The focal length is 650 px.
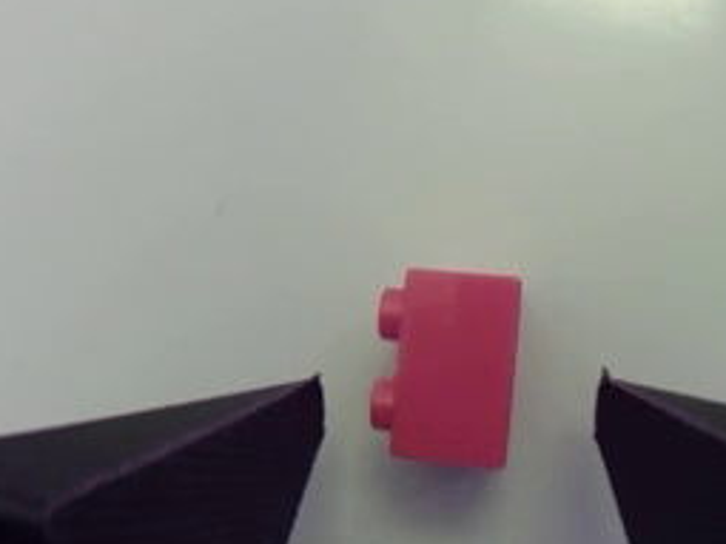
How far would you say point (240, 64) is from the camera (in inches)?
5.91

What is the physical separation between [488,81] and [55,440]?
4.35 inches

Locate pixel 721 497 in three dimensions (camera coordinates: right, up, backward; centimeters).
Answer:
(4.5, -3.0, -7.1)

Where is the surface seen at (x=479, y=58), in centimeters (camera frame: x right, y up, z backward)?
(2.5, 4.7, -13.6)

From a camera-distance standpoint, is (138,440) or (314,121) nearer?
(138,440)

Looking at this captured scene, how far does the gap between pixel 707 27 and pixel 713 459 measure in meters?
0.101

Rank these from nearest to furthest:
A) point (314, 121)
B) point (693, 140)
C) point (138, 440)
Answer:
1. point (138, 440)
2. point (693, 140)
3. point (314, 121)

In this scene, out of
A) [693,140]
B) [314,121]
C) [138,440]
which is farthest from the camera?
[314,121]

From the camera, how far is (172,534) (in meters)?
0.077

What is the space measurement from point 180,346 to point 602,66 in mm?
115

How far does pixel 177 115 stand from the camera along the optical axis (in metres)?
0.153

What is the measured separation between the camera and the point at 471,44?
137mm

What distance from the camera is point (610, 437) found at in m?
0.112

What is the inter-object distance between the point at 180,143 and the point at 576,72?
0.095m

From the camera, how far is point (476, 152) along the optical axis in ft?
0.442

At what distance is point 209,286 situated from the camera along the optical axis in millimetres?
147

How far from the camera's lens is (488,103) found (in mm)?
135

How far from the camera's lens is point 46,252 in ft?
0.523

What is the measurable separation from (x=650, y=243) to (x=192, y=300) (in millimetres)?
103

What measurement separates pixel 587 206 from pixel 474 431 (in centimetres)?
5.6

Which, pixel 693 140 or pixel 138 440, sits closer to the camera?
pixel 138 440

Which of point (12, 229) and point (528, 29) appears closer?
point (528, 29)

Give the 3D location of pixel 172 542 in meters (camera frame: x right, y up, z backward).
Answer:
(-0.026, -0.035, -0.077)
